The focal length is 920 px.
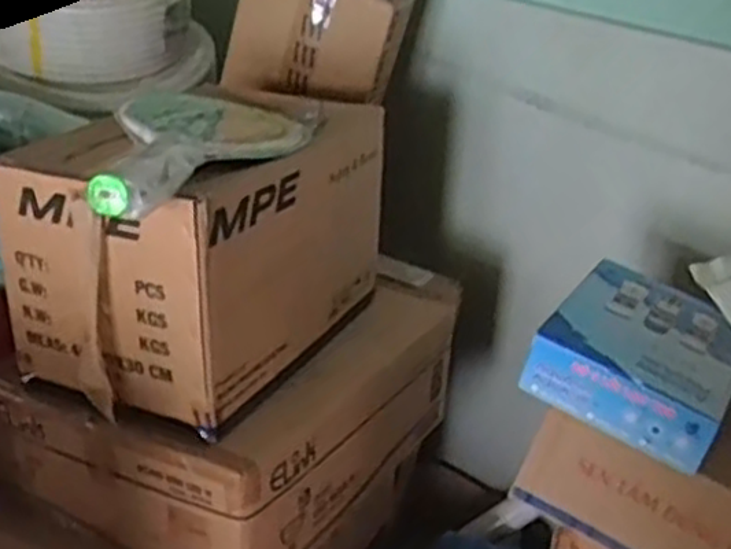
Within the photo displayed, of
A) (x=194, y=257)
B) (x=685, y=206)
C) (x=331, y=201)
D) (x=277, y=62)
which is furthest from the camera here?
(x=277, y=62)

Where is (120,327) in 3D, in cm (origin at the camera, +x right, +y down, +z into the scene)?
(-28.4, 6.1, 106.7)

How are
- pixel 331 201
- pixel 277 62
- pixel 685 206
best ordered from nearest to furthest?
1. pixel 331 201
2. pixel 685 206
3. pixel 277 62

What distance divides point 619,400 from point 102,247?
614mm

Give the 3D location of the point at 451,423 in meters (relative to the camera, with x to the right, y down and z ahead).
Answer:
(0.192, 0.330, 2.042)

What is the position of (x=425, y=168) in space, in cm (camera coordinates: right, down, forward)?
(12.5, -22.0, 190.9)

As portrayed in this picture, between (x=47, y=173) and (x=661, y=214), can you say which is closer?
(x=47, y=173)

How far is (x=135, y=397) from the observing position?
1.091 metres

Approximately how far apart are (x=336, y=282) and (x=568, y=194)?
1.765 feet

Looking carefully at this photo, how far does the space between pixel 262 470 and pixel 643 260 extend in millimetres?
830

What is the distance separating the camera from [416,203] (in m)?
1.955

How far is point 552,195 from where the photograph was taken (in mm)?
1684

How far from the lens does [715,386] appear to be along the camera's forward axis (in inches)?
42.68

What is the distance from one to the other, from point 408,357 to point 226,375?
363mm

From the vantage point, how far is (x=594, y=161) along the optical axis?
1591 mm

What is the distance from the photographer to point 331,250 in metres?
1.312

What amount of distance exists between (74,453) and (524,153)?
963 millimetres

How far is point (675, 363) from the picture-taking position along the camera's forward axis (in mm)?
1115

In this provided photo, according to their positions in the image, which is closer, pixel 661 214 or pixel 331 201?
pixel 331 201

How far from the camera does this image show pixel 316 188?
4.007 feet

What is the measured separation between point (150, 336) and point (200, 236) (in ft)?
0.489

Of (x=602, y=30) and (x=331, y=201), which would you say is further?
(x=602, y=30)

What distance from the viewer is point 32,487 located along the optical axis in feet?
4.004
